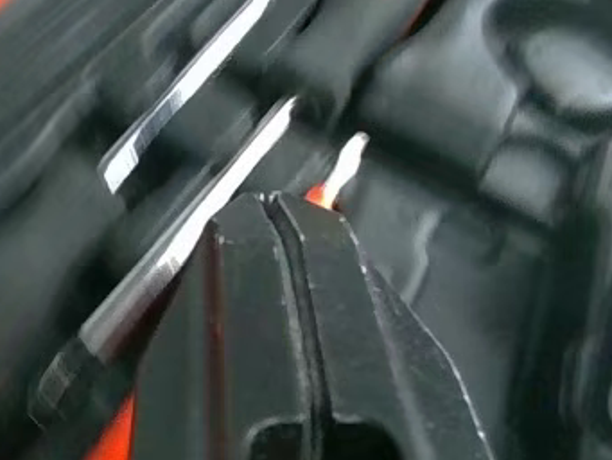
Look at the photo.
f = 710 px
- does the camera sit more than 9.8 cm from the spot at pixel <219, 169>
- yes
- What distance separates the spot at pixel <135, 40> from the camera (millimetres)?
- 148 mm
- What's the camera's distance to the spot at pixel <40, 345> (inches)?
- 4.4 in
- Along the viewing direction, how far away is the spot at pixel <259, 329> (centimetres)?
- 6.4 cm
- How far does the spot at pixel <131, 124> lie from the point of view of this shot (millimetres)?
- 140 mm
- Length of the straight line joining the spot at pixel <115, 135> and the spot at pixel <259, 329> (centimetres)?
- 8.8 cm
